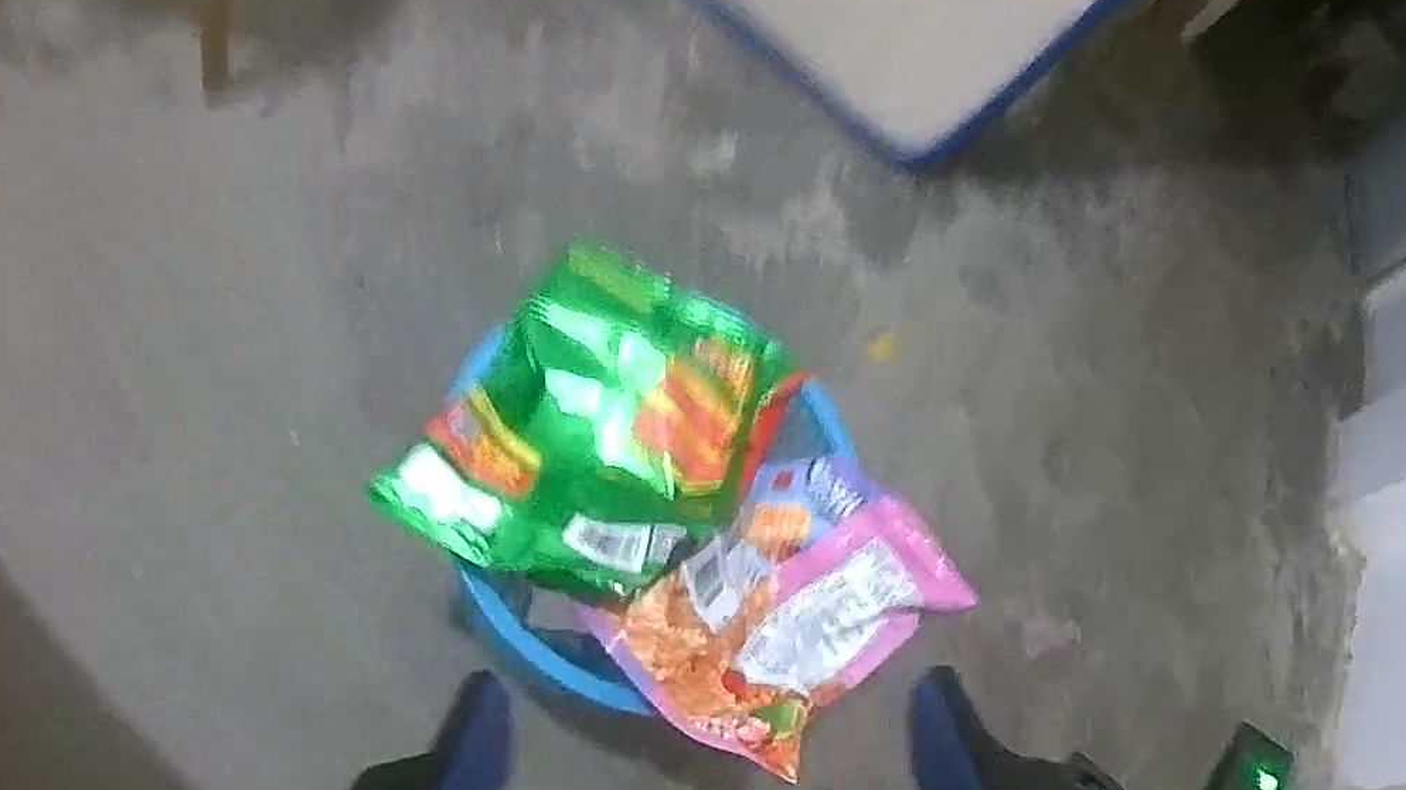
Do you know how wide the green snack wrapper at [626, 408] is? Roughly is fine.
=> 15 centimetres
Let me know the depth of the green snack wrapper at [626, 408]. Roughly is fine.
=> 47 centimetres
